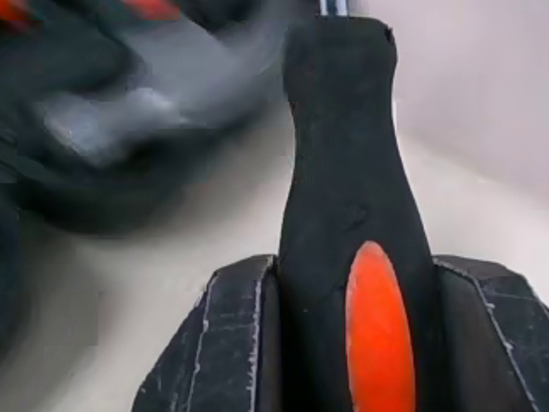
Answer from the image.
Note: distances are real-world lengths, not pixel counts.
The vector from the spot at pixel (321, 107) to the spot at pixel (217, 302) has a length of 3.9 centimeters.
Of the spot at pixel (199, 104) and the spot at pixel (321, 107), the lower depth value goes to the spot at pixel (321, 107).
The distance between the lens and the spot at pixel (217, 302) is 8.5 centimeters.
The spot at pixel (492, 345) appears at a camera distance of 7.2 centimeters.
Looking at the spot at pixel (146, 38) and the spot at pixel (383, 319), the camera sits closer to the spot at pixel (383, 319).
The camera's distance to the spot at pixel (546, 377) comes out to 6.4 centimeters.
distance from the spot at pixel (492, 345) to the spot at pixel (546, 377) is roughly 0.9 centimeters
